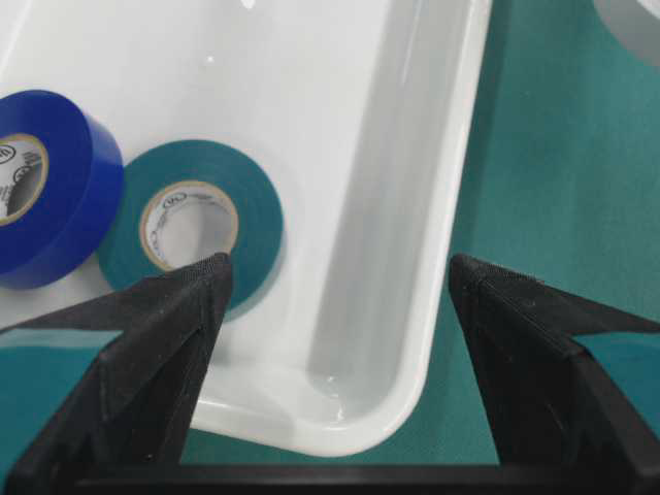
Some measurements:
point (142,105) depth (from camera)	27.7 cm
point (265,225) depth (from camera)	24.3 cm
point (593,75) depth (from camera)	28.3 cm
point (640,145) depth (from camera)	27.4 cm
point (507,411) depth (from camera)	12.8 cm
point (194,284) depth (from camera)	14.1 cm
